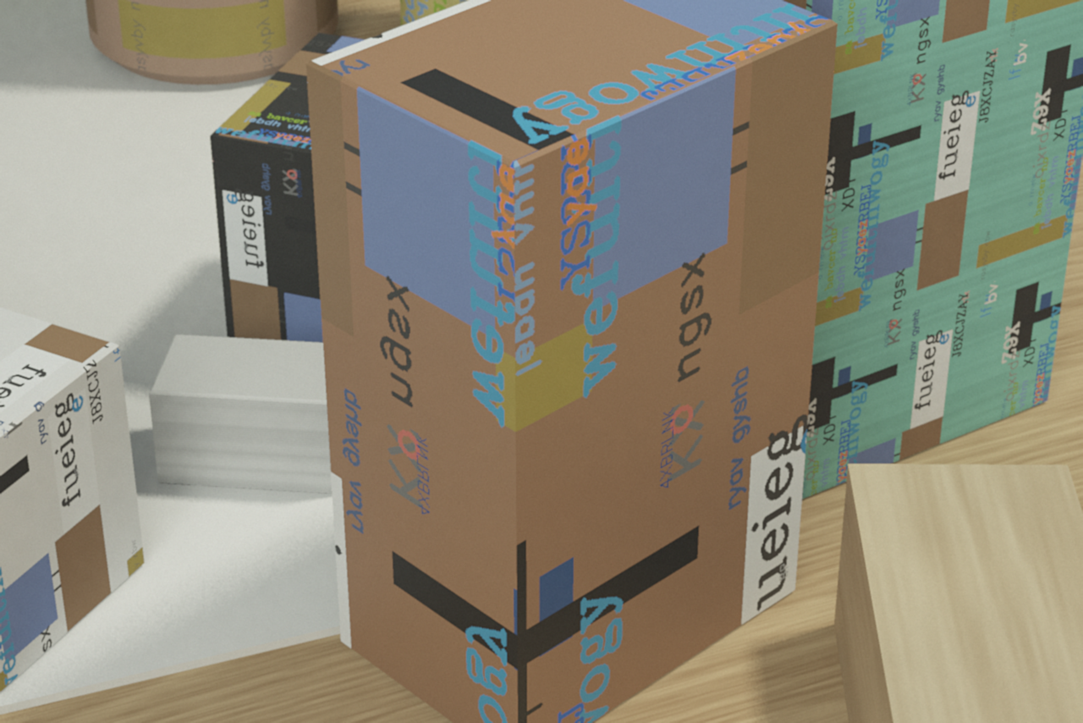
[INFO] the surface at (x=332, y=563) behind the box at (x=567, y=338) (depth): 10.9 centimeters
[INFO] farther of the surface at (x=486, y=1) and the block at (x=242, y=415): the block at (x=242, y=415)
[INFO] the surface at (x=215, y=292) observed depth: 67.8 centimeters
[INFO] closest to lens, the surface at (x=788, y=405) or the surface at (x=486, y=252): the surface at (x=486, y=252)
[INFO] range the surface at (x=215, y=292) to the block at (x=242, y=415): 10.3 centimeters
